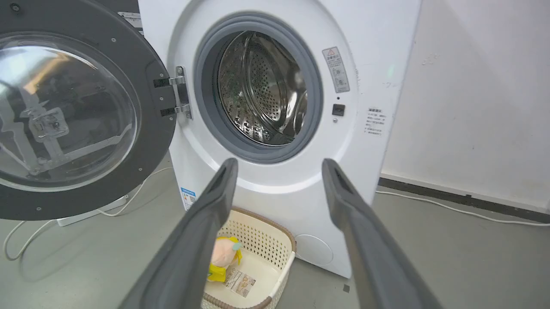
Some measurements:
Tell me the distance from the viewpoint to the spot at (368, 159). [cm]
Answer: About 40.1 centimeters
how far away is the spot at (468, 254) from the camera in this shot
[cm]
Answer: About 65.0 centimeters
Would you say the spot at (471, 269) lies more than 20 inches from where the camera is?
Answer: Yes
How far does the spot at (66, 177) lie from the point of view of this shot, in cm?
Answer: About 40.7 centimeters
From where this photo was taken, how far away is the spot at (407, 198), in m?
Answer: About 0.900 meters
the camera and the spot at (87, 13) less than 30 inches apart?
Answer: Yes
